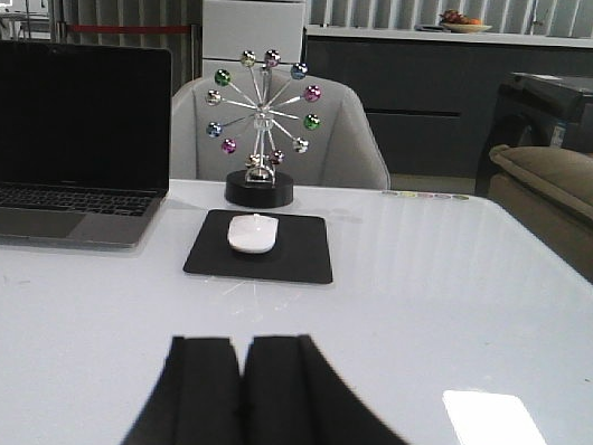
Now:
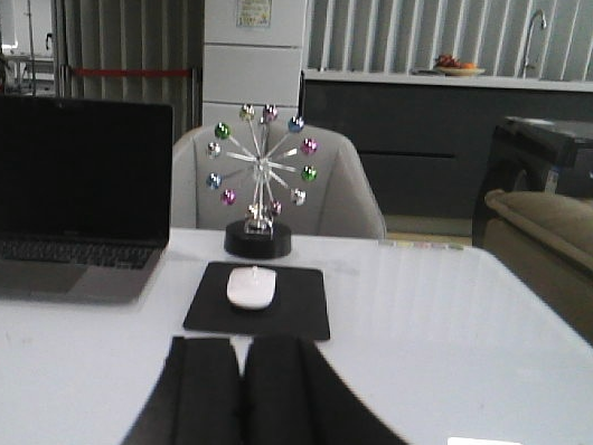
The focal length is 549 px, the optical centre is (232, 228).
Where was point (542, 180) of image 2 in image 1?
[547, 135]
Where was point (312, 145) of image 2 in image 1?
[316, 92]
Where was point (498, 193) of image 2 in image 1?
[503, 149]
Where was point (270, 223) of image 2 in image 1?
[271, 171]
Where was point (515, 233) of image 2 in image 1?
[518, 188]
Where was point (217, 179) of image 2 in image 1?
[217, 127]
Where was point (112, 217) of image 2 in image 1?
[110, 165]
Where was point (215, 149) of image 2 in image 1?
[215, 96]
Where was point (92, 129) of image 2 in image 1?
[88, 73]
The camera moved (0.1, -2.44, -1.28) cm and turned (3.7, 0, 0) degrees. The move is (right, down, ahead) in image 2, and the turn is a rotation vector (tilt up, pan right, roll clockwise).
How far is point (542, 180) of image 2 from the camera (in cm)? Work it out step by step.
In image 1: (547, 135)
Lens distortion: small
Without the rotation = (547, 135) rotated by (-3.7, 0, 0) degrees = (544, 171)
Parallax in y = 171 - 180 = -9 px, too small to triangulate
Estimated depth: about 173.6 cm
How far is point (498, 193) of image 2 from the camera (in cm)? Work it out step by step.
In image 1: (503, 149)
Lens distortion: small
Without the rotation = (503, 149) rotated by (-3.7, 0, 0) degrees = (501, 185)
Parallax in y = 185 - 193 = -8 px, too small to triangulate
Estimated depth: about 163.1 cm
